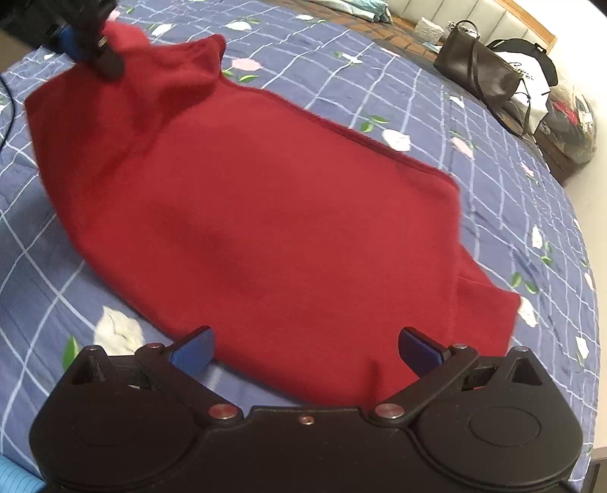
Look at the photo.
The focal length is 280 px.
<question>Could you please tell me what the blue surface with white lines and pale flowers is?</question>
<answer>It appears to be a patterned bed covering.</answer>
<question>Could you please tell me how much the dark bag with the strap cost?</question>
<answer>Sorry, the photo can't show that.</answer>
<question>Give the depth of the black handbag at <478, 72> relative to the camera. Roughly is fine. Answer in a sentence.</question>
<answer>The black handbag at <478, 72> sits 646 mm from the camera.</answer>
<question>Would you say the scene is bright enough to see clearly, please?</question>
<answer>Yes, it's well lit.</answer>
